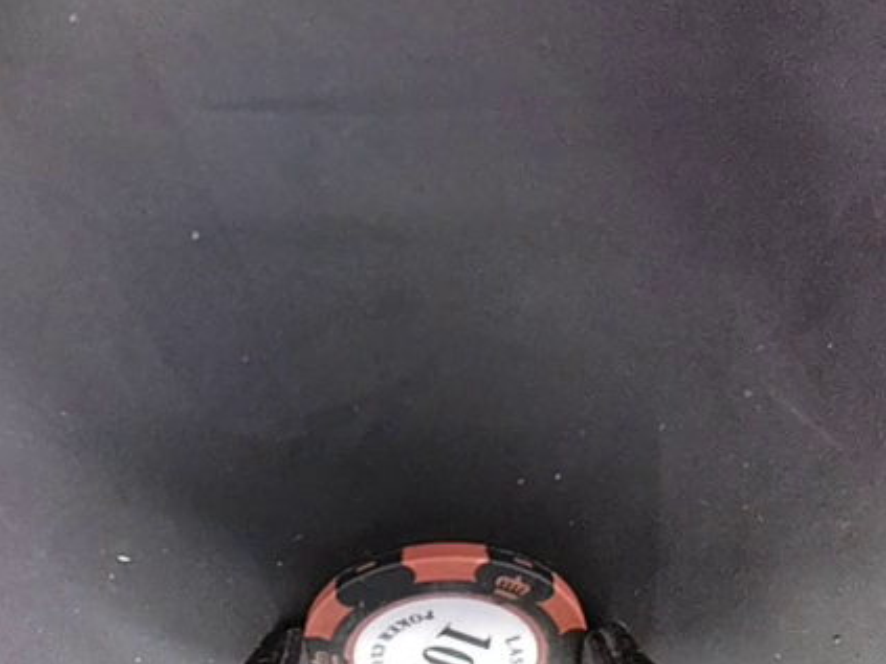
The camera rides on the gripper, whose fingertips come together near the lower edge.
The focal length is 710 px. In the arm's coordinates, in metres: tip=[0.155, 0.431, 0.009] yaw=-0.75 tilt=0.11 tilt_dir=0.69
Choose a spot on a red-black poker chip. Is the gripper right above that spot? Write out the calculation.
Red-black poker chip: pixel (445, 642)
Going straight down, the gripper lands at: (447, 658)
Gap right in the picture ≈ 0.000 m
Gap up in the picture ≈ 0.011 m
Picture right, in the arm's axes = (cos(yaw), sin(yaw)) = (cos(-0.75), sin(-0.75)) = (0.732, -0.682)
Picture up, in the arm's axes = (-sin(yaw), cos(yaw)) = (0.682, 0.732)
Move = gap right × picture right + gap up × picture up = 0.000 × (0.732, -0.682) + 0.011 × (0.682, 0.732) = (0.008, 0.008) m
Goal = tip + move = (0.155, 0.431) + (0.008, 0.008) = (0.163, 0.439) m
Distance to move = √(0.008² + 0.008²) = 0.011 m
Lined up (within 0.02 m)? 0.011 < 0.02, so yes
